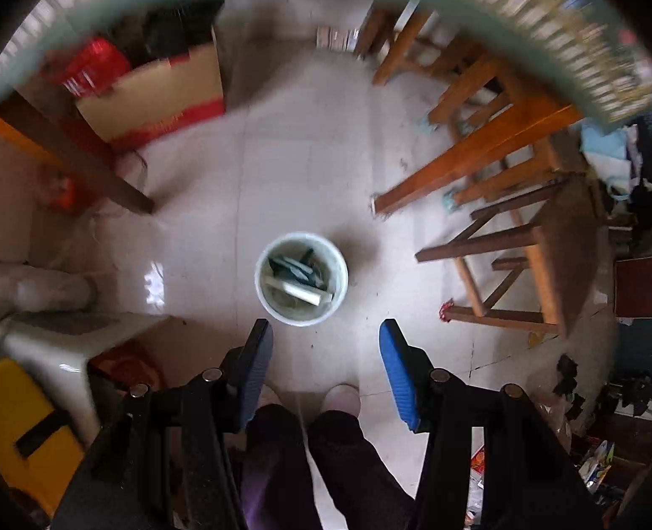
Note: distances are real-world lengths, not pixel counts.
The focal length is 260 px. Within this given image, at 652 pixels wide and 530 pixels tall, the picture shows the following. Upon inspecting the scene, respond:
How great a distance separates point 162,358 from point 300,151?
2.323ft

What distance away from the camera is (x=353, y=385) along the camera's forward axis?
2.263 feet

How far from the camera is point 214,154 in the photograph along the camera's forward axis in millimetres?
645

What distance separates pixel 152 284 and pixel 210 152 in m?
0.407

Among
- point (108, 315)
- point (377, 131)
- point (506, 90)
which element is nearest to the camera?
point (506, 90)

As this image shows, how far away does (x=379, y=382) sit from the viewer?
708 mm

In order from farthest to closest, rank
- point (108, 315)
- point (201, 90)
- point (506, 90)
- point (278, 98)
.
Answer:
point (278, 98)
point (108, 315)
point (201, 90)
point (506, 90)

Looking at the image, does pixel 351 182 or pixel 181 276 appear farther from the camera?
pixel 351 182

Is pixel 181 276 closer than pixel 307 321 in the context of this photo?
No

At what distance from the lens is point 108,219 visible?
561 mm

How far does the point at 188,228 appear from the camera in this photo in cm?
62.0

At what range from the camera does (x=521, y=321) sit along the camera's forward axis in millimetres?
453

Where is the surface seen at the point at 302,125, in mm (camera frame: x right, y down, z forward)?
(-71, -425, 707)

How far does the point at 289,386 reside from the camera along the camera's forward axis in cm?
65.0

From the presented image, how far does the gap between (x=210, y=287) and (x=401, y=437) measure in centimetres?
77.6

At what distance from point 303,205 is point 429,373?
0.656 m

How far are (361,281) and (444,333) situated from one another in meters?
0.348

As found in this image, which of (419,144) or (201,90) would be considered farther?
(419,144)

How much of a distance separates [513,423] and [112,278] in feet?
2.750

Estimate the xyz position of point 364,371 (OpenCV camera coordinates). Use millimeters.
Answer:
(110, 308, 699)

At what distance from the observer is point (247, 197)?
0.660 m

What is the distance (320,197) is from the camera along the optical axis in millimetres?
704

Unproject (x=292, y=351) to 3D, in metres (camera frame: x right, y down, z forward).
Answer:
(-0.090, 0.230, 0.660)
